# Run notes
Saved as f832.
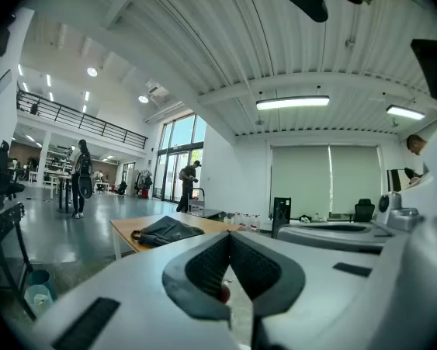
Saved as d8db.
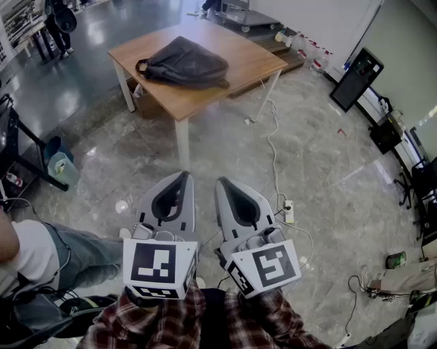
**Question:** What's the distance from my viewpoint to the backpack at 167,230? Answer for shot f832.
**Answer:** Around 0.86 metres.

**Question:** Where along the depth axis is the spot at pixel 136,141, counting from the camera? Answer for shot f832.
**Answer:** Around 6.15 metres.

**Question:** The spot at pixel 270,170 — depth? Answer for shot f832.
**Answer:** Around 3.27 metres.

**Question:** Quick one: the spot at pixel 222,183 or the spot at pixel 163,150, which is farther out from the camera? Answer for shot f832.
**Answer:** The spot at pixel 163,150.

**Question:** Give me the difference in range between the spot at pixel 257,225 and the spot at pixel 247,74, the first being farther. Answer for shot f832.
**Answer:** Around 1.50 metres.

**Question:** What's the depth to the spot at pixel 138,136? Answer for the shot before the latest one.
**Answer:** Around 6.20 metres.

